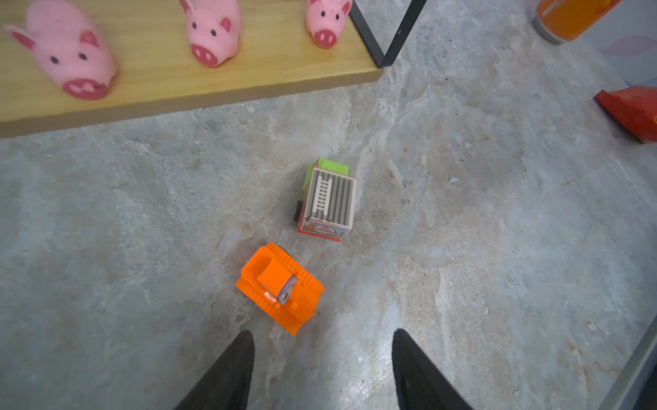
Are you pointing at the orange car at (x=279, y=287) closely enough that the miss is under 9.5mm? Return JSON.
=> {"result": false}
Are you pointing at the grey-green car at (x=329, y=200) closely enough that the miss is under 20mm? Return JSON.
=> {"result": false}
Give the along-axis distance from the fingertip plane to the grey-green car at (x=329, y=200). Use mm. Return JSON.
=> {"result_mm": 50}
